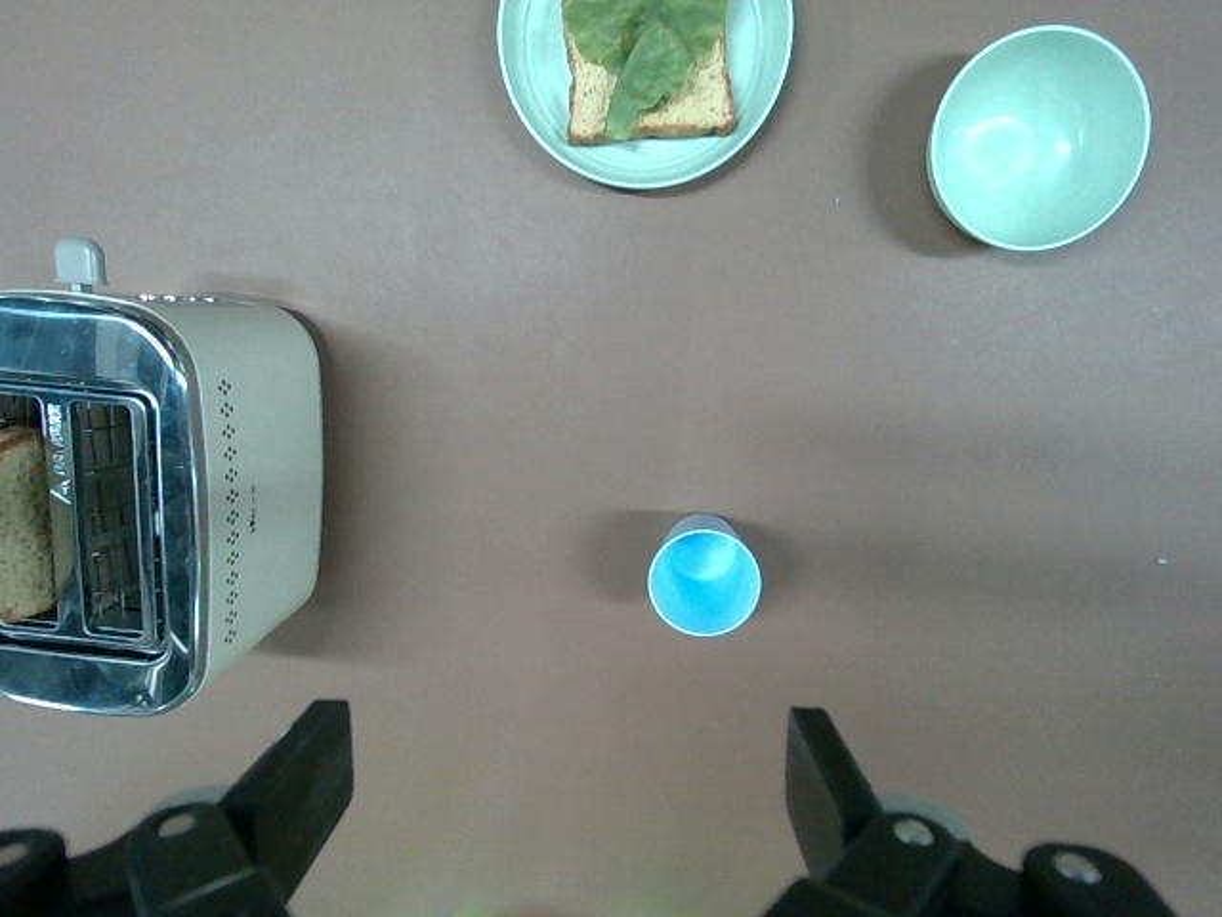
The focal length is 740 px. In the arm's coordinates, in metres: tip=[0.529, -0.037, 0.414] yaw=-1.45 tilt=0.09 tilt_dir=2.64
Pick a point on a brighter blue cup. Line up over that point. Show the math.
Brighter blue cup: pixel (707, 581)
Where the gripper would land: (632, 459)
Gap right in the image ≈ 0.057 m
Gap up in the image ≈ -0.097 m
Image right, in the arm's axes = (cos(yaw), sin(yaw)) = (cos(-1.45), sin(-1.45)) = (0.121, -0.993)
Image up, in the arm's axes = (-sin(yaw), cos(yaw)) = (0.993, 0.121)
Move = gap right · image right + gap up · image up = 0.057 · (0.121, -0.993) + (-0.097) · (0.993, 0.121) = (-0.089, -0.068) m
New position = tip + move = (0.529, -0.037) + (-0.089, -0.068) = (0.440, -0.105) m
Length of the move = √((-0.089)² + (-0.068)²) = 0.112 m
Lined up before the move (within 0.02 m)? 0.112 ≥ 0.02, so no
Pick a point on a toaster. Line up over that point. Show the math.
Toaster: pixel (176, 405)
Where the gripper would land: (632, 459)
Gap right in the image ≈ -0.244 m
Gap up in the image ≈ 0.062 m
Image right, in the arm's axes = (cos(yaw), sin(yaw)) = (cos(-1.45), sin(-1.45)) = (0.121, -0.993)
Image up, in the arm's axes = (-sin(yaw), cos(yaw)) = (0.993, 0.121)
Move = gap right · image right + gap up · image up = -0.244 · (0.121, -0.993) + 0.062 · (0.993, 0.121) = (0.032, 0.250) m
New position = tip + move = (0.529, -0.037) + (0.032, 0.250) = (0.561, 0.213) m
Length of the move = √(0.032² + 0.250²) = 0.252 m
Lined up before the move (within 0.02 m)? 0.252 ≥ 0.02, so no
